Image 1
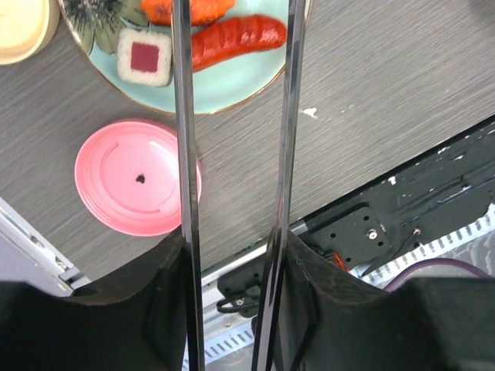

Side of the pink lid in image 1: left.
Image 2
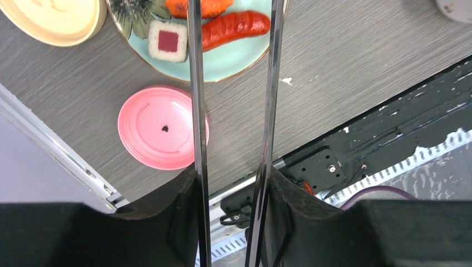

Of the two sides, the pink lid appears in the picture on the left.
